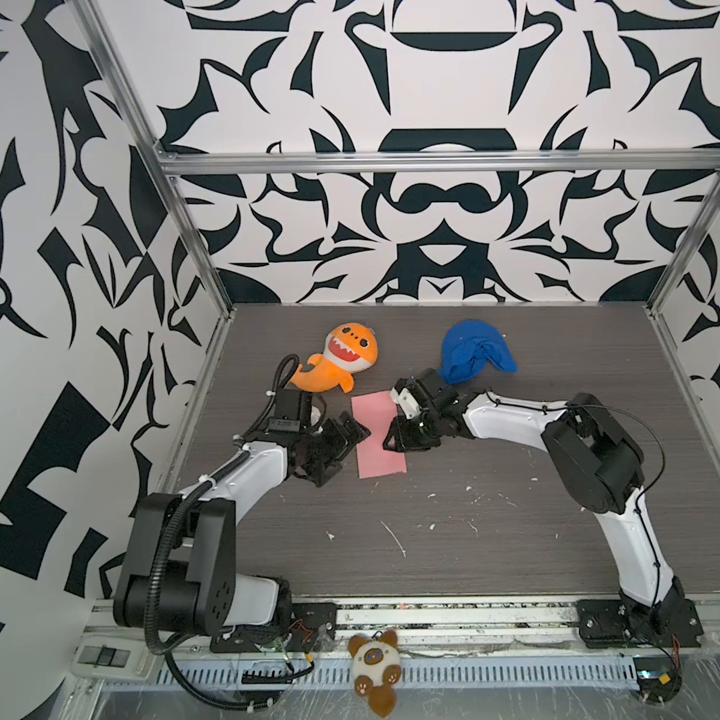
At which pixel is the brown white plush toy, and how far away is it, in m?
(375, 661), 0.696 m
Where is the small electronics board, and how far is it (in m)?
(660, 680), 0.713 m
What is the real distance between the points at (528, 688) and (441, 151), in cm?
98.7
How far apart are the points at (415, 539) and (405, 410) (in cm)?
24.2
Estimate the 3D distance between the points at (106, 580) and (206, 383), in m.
0.454
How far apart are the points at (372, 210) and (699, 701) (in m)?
1.089
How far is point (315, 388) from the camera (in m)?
1.039
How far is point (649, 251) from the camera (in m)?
1.166
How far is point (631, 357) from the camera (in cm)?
114.7
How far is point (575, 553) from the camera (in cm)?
84.0
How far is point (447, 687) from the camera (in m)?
0.705
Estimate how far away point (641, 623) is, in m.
0.654
